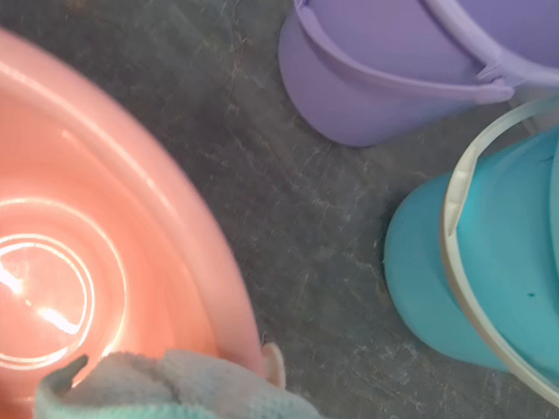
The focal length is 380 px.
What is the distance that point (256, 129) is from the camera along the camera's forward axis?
37.0 centimetres

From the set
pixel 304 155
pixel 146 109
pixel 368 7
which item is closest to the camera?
pixel 368 7

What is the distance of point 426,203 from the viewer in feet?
1.180

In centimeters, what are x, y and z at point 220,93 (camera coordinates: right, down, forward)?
(-5.8, -10.1, 36.0)

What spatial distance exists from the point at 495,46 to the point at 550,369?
0.187 metres

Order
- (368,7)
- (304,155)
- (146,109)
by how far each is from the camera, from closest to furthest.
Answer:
(368,7) < (146,109) < (304,155)

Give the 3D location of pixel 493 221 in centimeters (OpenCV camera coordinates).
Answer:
(14.0, 0.9, 29.4)

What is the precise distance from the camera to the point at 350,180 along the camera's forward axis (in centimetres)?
41.0

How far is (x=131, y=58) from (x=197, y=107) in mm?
69

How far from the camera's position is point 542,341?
26.3 centimetres

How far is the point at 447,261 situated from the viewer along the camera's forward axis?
29.8cm

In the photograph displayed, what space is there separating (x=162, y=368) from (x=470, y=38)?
0.233m

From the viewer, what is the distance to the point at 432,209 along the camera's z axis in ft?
1.145

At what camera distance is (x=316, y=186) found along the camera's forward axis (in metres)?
0.389

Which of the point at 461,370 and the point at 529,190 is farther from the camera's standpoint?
the point at 461,370

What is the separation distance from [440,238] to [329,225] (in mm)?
105

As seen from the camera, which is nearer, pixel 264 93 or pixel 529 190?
pixel 529 190

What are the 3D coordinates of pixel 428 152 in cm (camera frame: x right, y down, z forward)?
(15.7, -5.6, 46.8)

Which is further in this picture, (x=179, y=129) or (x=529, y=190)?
(x=179, y=129)

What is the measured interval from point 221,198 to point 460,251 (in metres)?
0.187

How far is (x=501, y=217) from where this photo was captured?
0.289 m

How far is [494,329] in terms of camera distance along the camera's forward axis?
0.277 meters

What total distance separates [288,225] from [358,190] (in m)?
0.089
